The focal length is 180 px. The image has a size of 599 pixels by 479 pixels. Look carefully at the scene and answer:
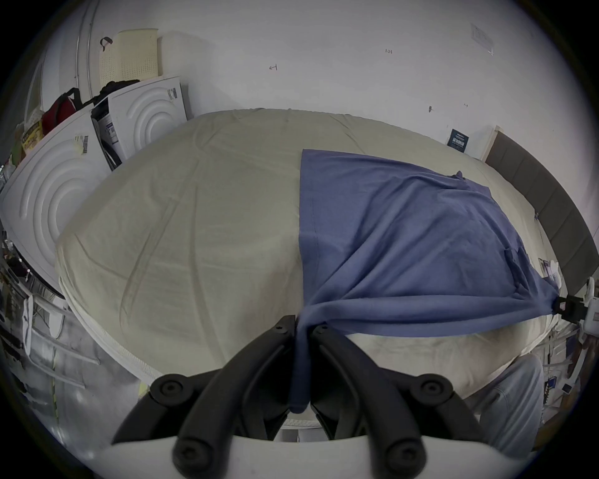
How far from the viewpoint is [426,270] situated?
0.584 ft

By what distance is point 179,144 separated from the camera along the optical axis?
1.473 feet

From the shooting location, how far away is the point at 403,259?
0.615 ft

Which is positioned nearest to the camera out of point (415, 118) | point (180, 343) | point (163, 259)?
point (180, 343)

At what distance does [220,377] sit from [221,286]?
140mm

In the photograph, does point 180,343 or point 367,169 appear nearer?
point 180,343

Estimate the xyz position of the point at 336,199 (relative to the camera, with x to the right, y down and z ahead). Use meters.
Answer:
(0.058, -0.064, 0.268)

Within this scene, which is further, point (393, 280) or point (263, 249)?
point (263, 249)

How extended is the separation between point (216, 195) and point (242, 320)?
0.693ft

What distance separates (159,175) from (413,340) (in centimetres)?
56.1

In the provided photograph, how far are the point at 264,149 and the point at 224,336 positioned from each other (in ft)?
1.295

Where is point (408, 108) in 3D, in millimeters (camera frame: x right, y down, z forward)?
(665, -801, 750)

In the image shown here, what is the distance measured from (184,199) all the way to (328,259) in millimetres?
267

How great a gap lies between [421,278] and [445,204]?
19.7 cm

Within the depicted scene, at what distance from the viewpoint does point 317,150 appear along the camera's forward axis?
1.274 ft

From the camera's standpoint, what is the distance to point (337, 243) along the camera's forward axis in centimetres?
21.1

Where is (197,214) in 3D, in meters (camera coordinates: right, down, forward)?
(-0.158, -0.040, 0.246)

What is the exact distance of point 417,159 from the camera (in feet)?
1.434

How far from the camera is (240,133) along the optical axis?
47.6 cm

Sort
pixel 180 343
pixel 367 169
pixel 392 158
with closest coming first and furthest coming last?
pixel 180 343, pixel 367 169, pixel 392 158

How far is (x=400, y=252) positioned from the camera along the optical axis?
0.629 ft

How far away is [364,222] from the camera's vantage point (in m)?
0.234

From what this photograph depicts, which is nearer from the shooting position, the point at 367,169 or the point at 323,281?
the point at 323,281
